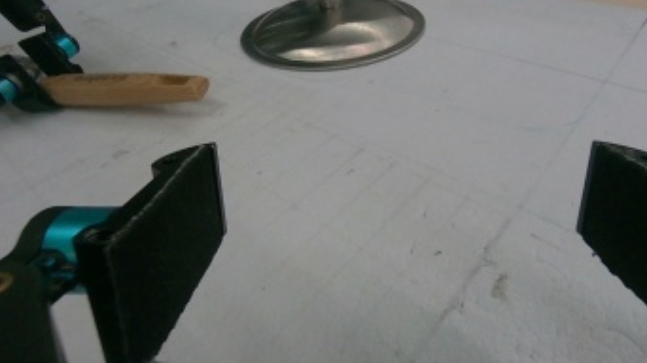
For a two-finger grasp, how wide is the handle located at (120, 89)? 20 millimeters.
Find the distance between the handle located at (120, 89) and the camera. 247 millimeters.
